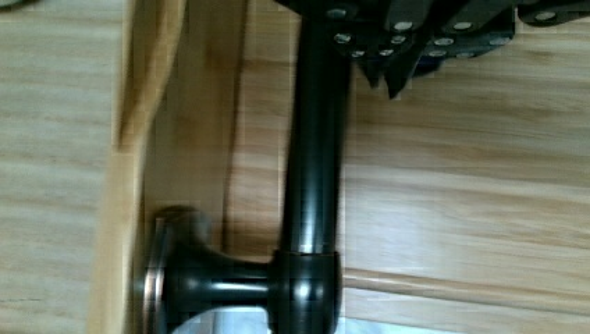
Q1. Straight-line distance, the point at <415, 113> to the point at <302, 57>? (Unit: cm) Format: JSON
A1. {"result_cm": 9.2}

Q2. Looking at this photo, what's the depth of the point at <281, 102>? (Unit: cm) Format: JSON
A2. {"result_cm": 24.0}

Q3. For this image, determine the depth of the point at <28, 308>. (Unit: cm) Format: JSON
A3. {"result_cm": 25.5}

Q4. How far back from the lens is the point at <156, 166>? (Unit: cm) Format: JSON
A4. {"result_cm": 14.6}

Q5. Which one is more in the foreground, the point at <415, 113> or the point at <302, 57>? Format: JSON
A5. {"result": "point at <302, 57>"}

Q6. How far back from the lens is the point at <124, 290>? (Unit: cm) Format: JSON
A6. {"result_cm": 13.2}

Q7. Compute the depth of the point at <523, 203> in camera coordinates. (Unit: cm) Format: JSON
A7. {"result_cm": 22.2}

